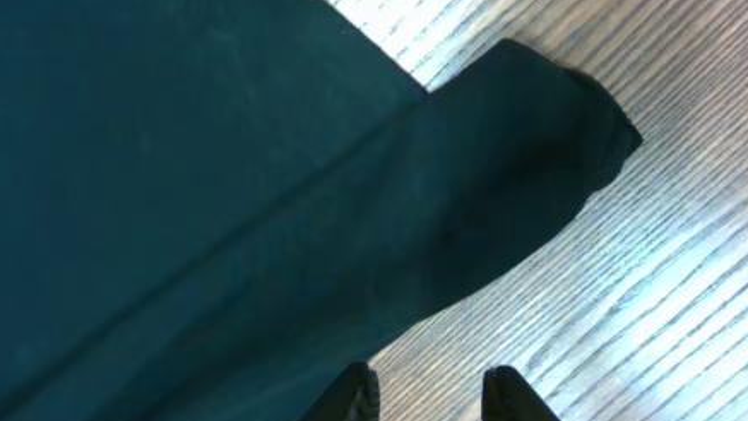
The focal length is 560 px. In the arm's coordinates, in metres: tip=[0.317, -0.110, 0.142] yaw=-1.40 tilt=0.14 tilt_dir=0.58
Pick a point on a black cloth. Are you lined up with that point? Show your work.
Black cloth: pixel (195, 201)
Going straight down, the gripper lands at: (449, 170)
Error right in the image ~ -0.115 m
Error up in the image ~ -0.018 m
Image right, in the arm's axes = (cos(yaw), sin(yaw)) = (cos(-1.40), sin(-1.40)) = (0.170, -0.985)
Image up, in the arm's axes = (-sin(yaw), cos(yaw)) = (0.985, 0.170)
Move = error right * image right + error up * image up = -0.115 * (0.170, -0.985) + (-0.018) * (0.985, 0.170) = (-0.037, 0.110) m
New position = tip + move = (0.317, -0.110) + (-0.037, 0.110) = (0.280, 0.000) m
Distance to move = sqrt((-0.037)**2 + 0.110**2) = 0.116 m
Lined up (within 0.02 m)? 0.116 >= 0.02, so no
